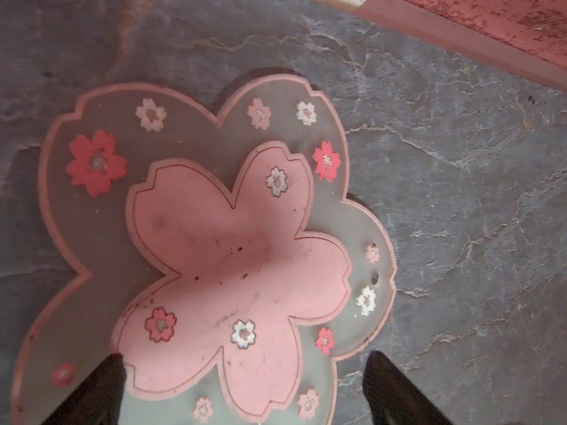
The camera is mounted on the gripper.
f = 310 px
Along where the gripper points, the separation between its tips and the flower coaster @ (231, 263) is 32 mm.
